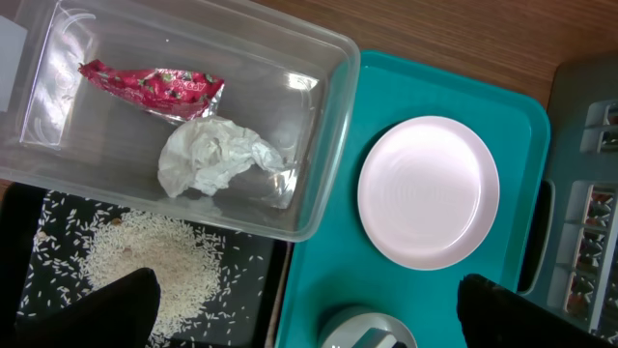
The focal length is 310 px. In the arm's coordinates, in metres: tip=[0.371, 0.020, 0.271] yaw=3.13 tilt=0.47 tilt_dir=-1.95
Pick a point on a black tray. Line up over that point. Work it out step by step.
Black tray: pixel (22, 204)
Spot straight below the gripper: (266, 199)
Error right in the picture ≈ -0.250 m
Error up in the picture ≈ -0.004 m
Picture right, in the arm's axes = (cos(yaw), sin(yaw)) = (cos(3.13), sin(3.13)) = (-1.000, 0.012)
Picture up, in the arm's axes = (-sin(yaw), cos(yaw)) = (-0.012, -1.000)
Move = error right × picture right + error up × picture up = -0.250 × (-1.000, 0.012) + (-0.004) × (-0.012, -1.000) = (0.250, 0.001) m
Goal = tip + move = (0.371, 0.020) + (0.250, 0.001) = (0.621, 0.021) m
Distance to move = √(0.250² + 0.001²) = 0.250 m
Already lined up (within 0.02 m)? 0.250 ≥ 0.02, so no
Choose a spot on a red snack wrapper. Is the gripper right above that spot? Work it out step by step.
Red snack wrapper: pixel (177, 93)
Spot straight below the gripper: (266, 199)
Error right in the picture ≈ -0.095 m
Error up in the picture ≈ 0.113 m
Picture right, in the arm's axes = (cos(yaw), sin(yaw)) = (cos(3.13), sin(3.13)) = (-1.000, 0.012)
Picture up, in the arm's axes = (-sin(yaw), cos(yaw)) = (-0.012, -1.000)
Move = error right × picture right + error up × picture up = -0.095 × (-1.000, 0.012) + 0.113 × (-0.012, -1.000) = (0.094, -0.114) m
Goal = tip + move = (0.371, 0.020) + (0.094, -0.114) = (0.465, -0.094) m
Distance to move = √(0.094² + (-0.114)²) = 0.148 m
Lined up (within 0.02 m)? 0.148 ≥ 0.02, so no
